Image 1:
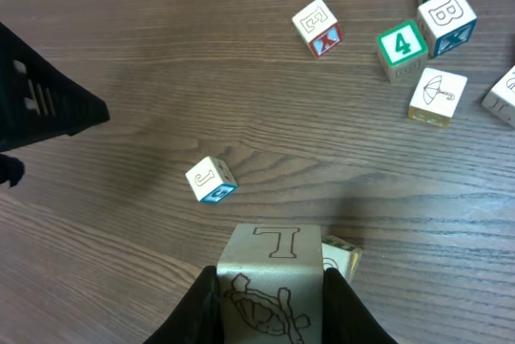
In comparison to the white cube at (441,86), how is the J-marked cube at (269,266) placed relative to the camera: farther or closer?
closer
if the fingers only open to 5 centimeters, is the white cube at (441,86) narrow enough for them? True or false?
true
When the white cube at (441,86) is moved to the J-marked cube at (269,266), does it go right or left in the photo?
left
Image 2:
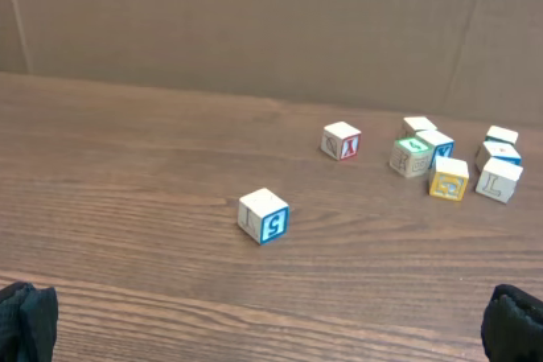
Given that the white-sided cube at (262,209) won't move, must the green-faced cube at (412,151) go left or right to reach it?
left
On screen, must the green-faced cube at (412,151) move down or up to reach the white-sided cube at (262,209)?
down
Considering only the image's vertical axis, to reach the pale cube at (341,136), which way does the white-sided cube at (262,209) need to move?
up
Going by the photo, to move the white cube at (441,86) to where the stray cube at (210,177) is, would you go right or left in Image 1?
left
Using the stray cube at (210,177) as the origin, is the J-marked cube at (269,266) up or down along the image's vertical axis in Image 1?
down
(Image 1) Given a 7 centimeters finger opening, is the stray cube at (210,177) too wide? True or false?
false
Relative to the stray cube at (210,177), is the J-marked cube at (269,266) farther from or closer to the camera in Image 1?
closer
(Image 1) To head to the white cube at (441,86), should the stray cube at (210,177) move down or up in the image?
up
